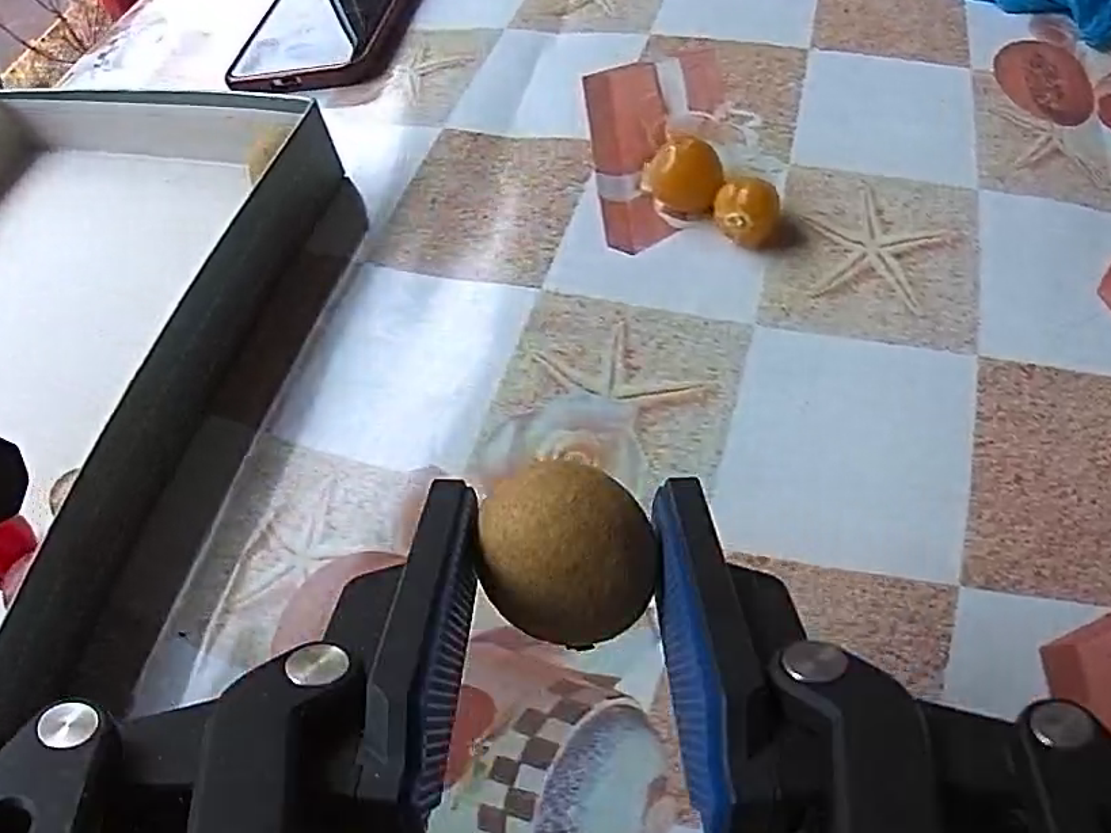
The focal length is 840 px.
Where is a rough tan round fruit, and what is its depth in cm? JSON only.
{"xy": [569, 543], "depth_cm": 10.6}
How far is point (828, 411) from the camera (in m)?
0.207
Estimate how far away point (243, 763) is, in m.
0.062
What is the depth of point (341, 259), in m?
0.272
